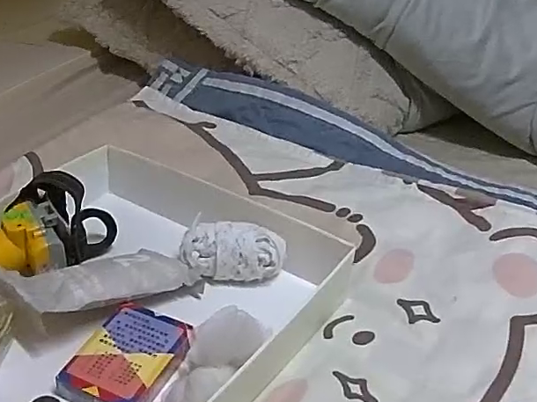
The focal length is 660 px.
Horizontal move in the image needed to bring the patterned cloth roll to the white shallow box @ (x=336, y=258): right.
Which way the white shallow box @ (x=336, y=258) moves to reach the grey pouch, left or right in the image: left.
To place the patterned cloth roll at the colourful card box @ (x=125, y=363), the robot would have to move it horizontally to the left in the image.
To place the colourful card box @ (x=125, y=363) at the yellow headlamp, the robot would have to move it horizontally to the left in the image.
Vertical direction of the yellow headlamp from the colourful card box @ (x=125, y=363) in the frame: up
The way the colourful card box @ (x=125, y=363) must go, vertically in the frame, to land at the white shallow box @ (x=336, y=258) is up.
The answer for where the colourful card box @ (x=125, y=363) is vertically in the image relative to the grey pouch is down.
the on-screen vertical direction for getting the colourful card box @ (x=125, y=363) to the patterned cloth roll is up
